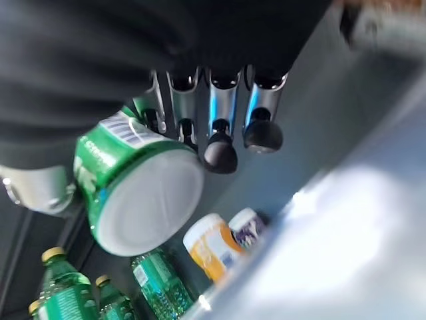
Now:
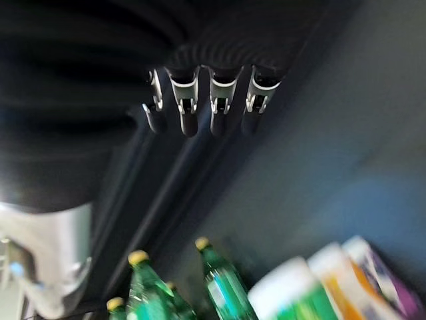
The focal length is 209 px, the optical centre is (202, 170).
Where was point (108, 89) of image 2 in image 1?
on the gripper
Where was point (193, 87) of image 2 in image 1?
on the gripper
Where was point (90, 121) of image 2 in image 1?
on the gripper
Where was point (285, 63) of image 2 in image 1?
on the gripper
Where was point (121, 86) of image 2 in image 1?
on the gripper
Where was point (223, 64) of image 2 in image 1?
on the gripper
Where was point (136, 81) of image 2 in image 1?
on the gripper
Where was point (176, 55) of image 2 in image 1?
on the gripper
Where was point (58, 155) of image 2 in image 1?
on the gripper
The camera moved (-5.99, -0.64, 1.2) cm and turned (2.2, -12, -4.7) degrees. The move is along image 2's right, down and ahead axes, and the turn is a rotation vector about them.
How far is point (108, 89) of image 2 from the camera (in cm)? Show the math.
Same point in image 1: it moves with the camera, so can't triangulate
Estimated depth ≈ 6.0 cm
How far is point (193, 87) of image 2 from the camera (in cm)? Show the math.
Same point in image 1: it moves with the camera, so can't triangulate
Estimated depth ≈ 13.0 cm
